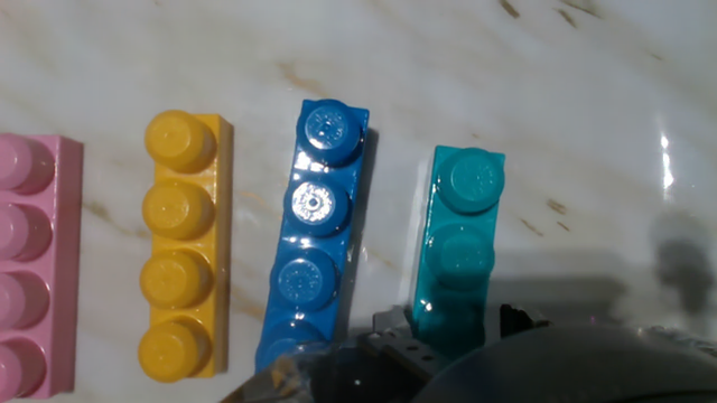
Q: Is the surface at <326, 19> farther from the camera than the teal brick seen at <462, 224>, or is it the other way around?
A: The surface at <326, 19>
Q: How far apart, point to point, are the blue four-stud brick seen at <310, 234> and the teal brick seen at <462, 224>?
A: 6.3 cm
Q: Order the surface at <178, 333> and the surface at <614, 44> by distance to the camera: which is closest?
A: The surface at <178, 333>
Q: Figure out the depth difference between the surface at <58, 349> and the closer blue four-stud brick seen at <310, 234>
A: 3.9 cm
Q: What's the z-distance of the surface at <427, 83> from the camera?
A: 26.6 cm
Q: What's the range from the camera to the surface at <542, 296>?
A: 25.8 cm
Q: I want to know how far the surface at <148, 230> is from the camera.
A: 26.3 cm
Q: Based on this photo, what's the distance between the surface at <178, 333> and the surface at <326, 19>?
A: 17.3 cm
